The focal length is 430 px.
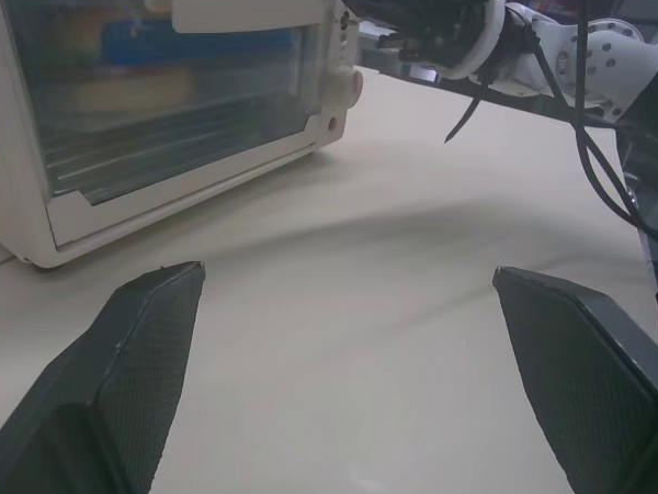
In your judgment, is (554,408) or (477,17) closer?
(554,408)

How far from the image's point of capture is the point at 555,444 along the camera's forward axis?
7.6 cm

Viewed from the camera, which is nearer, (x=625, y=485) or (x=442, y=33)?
(x=625, y=485)

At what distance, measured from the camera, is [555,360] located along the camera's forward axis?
7.7cm

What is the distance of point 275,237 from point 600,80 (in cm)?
25.7

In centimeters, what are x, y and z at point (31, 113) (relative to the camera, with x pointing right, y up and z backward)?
(-14.0, 6.3, -20.0)

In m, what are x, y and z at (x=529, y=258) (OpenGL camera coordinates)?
(0.158, -0.009, -0.343)

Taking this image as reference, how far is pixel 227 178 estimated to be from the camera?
0.33 metres

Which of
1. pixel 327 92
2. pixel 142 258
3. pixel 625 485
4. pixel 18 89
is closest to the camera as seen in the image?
pixel 625 485

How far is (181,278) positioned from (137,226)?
20.5 centimetres

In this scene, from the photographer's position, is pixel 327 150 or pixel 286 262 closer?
pixel 286 262

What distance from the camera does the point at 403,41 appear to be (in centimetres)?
30.0

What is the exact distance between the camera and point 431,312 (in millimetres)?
275

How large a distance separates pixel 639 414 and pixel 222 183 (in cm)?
29.9

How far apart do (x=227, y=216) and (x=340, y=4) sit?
0.621 ft

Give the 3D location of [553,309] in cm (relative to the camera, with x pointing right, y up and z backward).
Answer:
(4.1, -1.1, -7.9)

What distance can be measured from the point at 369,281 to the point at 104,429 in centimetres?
24.2

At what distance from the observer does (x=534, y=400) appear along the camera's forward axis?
0.08 metres

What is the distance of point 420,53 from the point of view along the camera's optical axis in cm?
30.2

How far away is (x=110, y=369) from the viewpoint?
5.9cm

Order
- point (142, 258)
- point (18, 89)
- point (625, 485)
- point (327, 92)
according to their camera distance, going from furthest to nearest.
point (327, 92) > point (142, 258) > point (18, 89) > point (625, 485)

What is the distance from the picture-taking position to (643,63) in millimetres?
295
